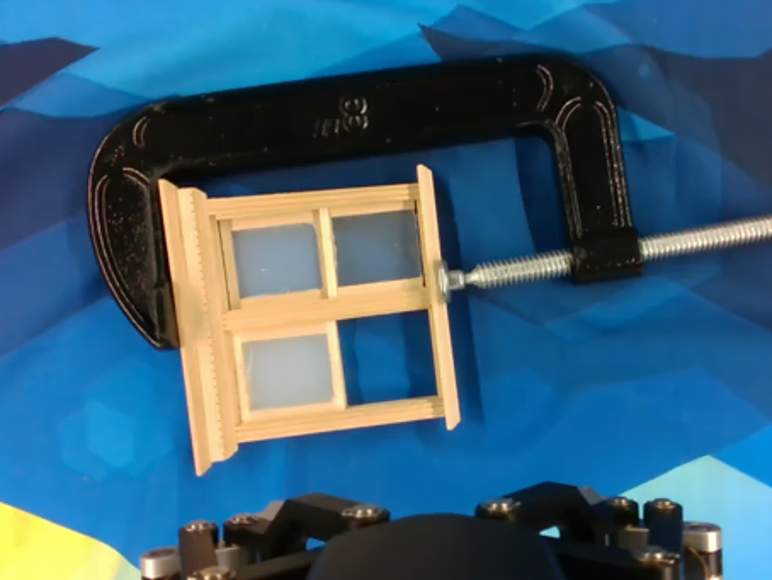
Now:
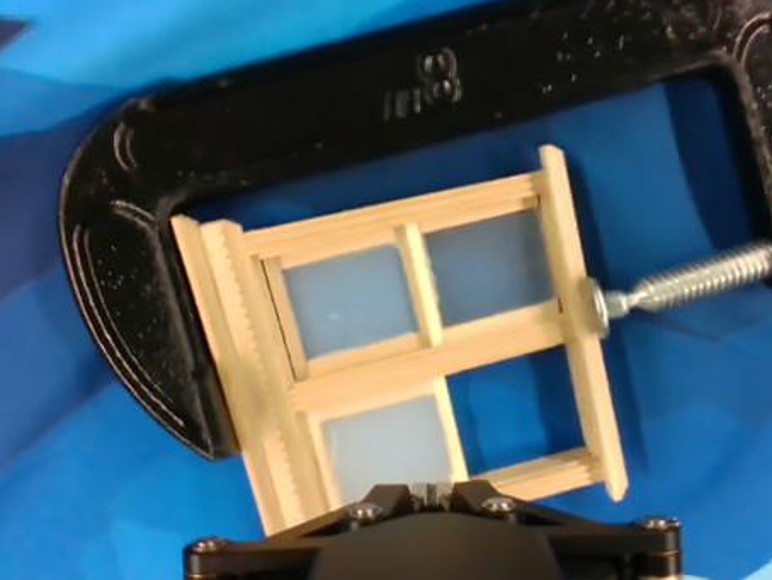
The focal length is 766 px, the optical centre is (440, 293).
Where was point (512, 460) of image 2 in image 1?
[383, 397]
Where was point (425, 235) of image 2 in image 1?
[333, 218]
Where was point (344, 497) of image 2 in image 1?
[252, 404]
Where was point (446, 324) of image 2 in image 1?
[340, 283]
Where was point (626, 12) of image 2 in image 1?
[486, 85]
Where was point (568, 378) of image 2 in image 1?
[429, 338]
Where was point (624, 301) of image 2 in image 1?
[462, 278]
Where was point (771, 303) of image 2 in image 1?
[577, 298]
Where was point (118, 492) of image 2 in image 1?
[94, 375]
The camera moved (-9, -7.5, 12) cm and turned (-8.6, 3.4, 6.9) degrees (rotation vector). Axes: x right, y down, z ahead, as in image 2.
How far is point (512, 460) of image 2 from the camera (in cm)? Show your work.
In image 1: (383, 397)
Lens distortion: small
Corrected for the turn = (383, 397) rotated by (8.6, -3.4, -6.9) degrees = (344, 291)
Shift in y = 291 - 460 = -169 px
Pixels from centre = 291 - 293 = -2 px
Depth = (focal length * move down - pixels from centre * move ahead) / shift = (766 * (-7.5) - (-2) * 12) / (-169) = (-5745 - (-24)) / (-169) = -5721 / (-169) = 33.9 cm
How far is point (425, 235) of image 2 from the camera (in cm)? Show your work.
In image 1: (333, 218)
Lens distortion: small
Corrected for the turn = (333, 218) rotated by (8.6, -3.4, -6.9) degrees = (267, 115)
Shift in x = 267 - 425 = -158 px
Pixels from centre = 267 - 440 = -173 px
Depth = (focal length * move right - pixels from centre * move ahead) / shift = (766 * (-9) - (-173) * 12) / (-158) = (-6894 - (-2076)) / (-158) = -4818 / (-158) = 30.5 cm
